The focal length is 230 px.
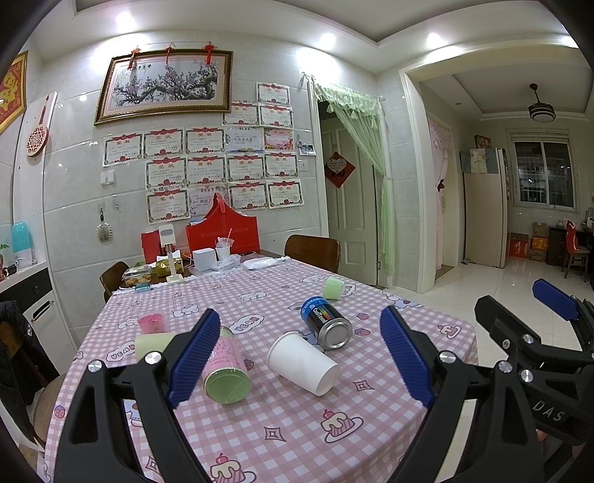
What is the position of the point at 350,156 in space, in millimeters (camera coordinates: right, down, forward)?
(570, -1012, 2349)

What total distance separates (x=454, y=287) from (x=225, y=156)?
8.477 feet

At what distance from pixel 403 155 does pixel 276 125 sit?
132.7cm

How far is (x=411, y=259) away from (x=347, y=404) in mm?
2233

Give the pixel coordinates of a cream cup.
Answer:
(149, 346)

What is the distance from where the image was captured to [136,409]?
0.685 feet

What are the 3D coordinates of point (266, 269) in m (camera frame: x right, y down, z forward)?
(-0.130, 0.084, 0.929)

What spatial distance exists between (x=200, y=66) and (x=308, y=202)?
134.9 centimetres

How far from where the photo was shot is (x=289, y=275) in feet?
2.763

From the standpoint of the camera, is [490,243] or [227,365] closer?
[227,365]

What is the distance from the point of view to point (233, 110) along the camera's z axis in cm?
133.0

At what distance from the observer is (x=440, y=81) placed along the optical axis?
1.835 metres

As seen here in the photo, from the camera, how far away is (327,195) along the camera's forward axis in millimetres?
2622

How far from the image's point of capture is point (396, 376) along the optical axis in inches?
11.14

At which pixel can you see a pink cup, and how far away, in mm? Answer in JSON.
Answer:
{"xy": [150, 323], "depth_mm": 361}

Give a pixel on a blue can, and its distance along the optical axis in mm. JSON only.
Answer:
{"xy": [327, 321], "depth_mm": 365}

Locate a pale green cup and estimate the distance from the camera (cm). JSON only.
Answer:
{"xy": [332, 288], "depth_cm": 56.9}

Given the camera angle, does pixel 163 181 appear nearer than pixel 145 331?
No

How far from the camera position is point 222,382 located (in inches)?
9.69

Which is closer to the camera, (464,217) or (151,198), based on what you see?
(151,198)

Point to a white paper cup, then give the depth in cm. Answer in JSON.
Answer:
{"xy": [303, 362], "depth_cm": 27.8}

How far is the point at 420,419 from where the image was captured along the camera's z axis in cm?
20.0

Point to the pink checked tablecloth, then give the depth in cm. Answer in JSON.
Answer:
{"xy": [297, 427], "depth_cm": 21.5}
